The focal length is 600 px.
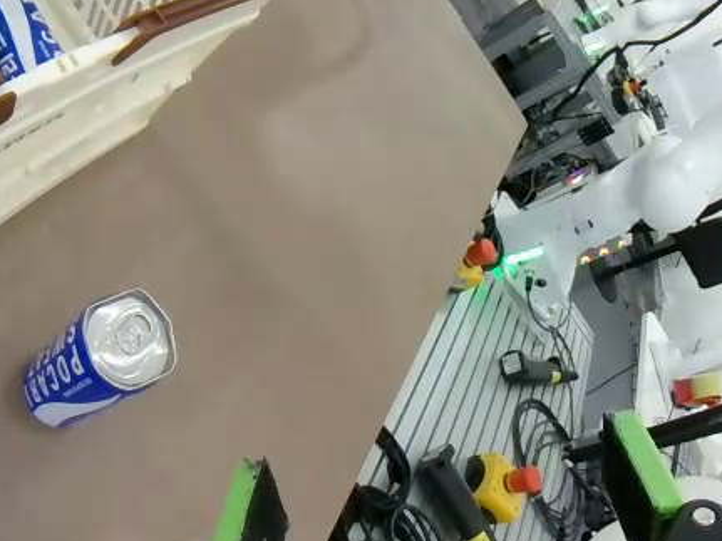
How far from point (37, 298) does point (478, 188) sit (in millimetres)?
704

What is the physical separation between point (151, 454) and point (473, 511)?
1.628 ft

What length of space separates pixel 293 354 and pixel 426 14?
2.526 feet

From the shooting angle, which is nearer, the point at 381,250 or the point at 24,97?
the point at 24,97

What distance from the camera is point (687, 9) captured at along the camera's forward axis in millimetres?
2590

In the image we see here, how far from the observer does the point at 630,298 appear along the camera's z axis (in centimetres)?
418.3

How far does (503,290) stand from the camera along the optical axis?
1.102 metres

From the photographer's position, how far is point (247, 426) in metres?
0.475

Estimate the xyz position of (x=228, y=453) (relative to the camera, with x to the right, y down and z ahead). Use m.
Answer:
(-0.106, 0.142, 0.452)

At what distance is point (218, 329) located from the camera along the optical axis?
49.1 centimetres

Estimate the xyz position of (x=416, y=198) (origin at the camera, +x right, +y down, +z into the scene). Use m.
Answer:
(0.072, -0.095, 0.785)

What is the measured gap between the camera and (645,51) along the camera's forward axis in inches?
119.02

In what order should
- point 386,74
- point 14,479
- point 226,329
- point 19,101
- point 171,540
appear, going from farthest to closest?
1. point 386,74
2. point 226,329
3. point 171,540
4. point 14,479
5. point 19,101

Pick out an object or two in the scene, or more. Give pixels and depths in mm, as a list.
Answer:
- blue can [17, 20]: 370 mm
- basket [131, 29]: 271 mm

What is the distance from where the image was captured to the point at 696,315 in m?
3.826

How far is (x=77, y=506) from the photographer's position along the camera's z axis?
0.351 m

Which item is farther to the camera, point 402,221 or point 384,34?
point 384,34
